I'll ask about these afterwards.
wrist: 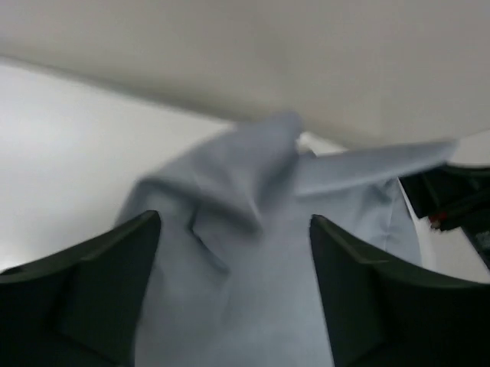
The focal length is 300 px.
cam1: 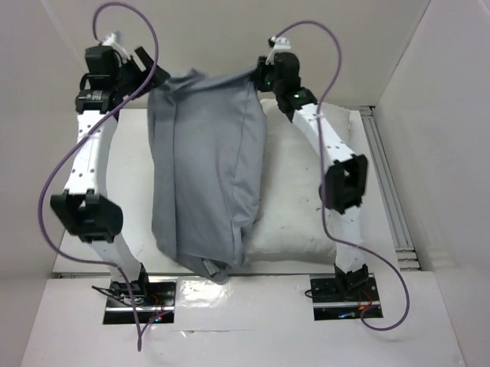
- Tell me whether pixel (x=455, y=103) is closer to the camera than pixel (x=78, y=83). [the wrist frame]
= No.
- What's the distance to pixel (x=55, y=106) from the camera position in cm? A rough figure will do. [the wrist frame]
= 41
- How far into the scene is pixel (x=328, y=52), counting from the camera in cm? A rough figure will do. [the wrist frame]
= 42
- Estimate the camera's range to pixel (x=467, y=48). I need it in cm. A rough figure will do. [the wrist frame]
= 42
